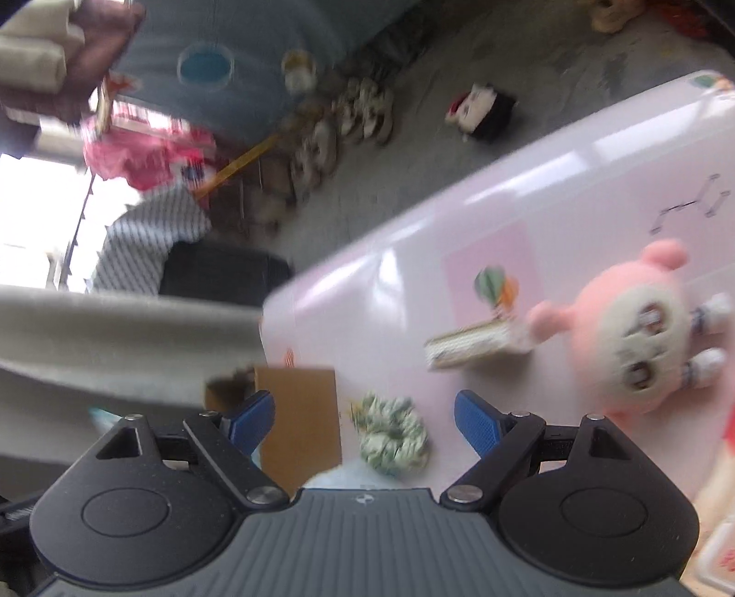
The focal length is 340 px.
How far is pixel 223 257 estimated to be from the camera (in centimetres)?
119.5

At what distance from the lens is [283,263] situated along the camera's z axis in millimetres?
1404

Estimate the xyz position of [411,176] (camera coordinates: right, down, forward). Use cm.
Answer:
(14.2, -40.7, 97.6)

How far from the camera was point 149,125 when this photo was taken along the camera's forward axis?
123.6cm

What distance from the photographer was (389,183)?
3.436 ft

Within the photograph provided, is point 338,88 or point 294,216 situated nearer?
point 338,88

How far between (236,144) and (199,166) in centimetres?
26.3

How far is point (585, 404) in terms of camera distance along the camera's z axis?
0.216m

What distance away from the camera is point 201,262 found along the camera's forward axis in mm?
1118

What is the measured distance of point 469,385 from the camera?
0.982 feet

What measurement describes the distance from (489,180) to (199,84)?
4.094 ft

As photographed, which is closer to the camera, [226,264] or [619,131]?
[619,131]

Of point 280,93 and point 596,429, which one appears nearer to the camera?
point 596,429

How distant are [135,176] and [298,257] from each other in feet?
2.983

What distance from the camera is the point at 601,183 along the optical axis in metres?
0.218

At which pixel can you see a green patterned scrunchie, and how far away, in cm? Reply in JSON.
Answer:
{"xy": [391, 436], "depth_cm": 32.8}

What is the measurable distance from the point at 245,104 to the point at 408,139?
688mm

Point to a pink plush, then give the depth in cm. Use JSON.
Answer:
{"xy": [643, 330], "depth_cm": 14.1}

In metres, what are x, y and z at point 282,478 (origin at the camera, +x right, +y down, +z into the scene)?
(-0.100, 0.203, 0.371)
